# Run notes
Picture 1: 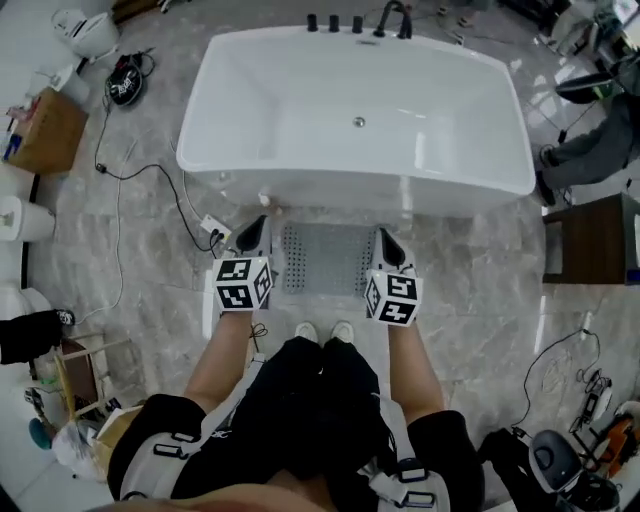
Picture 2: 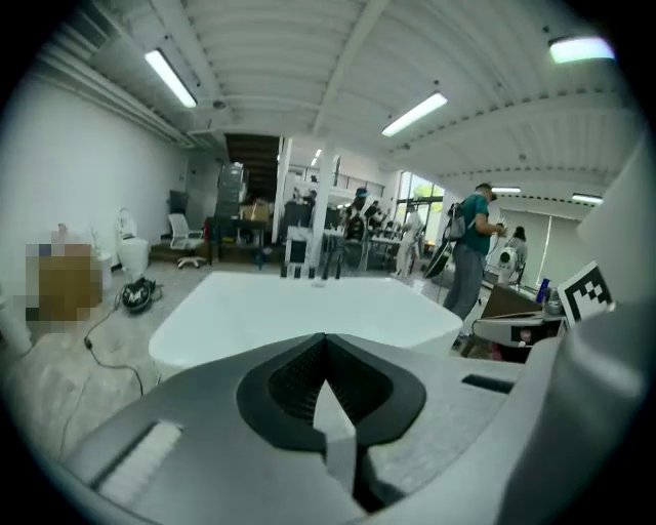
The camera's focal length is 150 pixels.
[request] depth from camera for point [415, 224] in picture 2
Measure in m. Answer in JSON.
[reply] {"value_m": 2.87}
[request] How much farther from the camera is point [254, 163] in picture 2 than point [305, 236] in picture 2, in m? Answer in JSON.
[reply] {"value_m": 0.64}
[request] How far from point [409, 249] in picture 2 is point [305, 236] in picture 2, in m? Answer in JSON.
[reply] {"value_m": 2.25}
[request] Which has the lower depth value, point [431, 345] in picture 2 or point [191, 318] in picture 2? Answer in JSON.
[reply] {"value": "point [191, 318] in picture 2"}
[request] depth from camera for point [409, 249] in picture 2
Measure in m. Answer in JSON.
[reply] {"value_m": 3.18}
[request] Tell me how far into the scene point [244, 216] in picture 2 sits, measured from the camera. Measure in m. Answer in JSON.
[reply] {"value_m": 2.73}
